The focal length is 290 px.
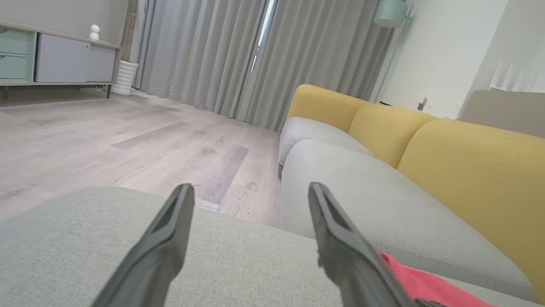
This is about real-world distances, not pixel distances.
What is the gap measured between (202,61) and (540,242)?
3542 millimetres

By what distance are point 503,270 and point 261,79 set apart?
3277mm

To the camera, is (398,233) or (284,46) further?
(284,46)

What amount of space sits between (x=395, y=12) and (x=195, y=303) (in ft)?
10.979

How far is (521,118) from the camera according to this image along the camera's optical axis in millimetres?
1362

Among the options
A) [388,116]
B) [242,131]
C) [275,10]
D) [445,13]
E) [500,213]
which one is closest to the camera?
[500,213]

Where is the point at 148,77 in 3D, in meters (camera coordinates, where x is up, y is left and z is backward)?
(0.990, 1.609, -3.670)

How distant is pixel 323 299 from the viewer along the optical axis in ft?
1.036

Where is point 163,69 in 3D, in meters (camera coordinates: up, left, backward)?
(1.074, 1.391, -3.643)

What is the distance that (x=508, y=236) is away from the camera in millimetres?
844

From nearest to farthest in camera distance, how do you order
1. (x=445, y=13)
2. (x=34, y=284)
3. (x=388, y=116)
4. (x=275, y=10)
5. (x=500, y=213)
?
(x=34, y=284)
(x=500, y=213)
(x=388, y=116)
(x=445, y=13)
(x=275, y=10)

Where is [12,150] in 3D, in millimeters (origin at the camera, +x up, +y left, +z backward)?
(16, 1152, -1168)

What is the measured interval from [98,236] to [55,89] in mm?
2822

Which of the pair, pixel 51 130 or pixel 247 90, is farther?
pixel 247 90

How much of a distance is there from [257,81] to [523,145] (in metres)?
3.006

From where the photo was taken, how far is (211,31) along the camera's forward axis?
3.550 metres

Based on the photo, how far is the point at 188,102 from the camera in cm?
372.9

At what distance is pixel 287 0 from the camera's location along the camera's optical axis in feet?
11.359

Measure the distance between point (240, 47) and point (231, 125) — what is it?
107.5cm

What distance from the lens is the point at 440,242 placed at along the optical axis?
2.259ft

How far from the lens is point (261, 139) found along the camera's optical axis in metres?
2.942

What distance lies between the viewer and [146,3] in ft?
11.371

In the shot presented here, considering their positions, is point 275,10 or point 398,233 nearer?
point 398,233
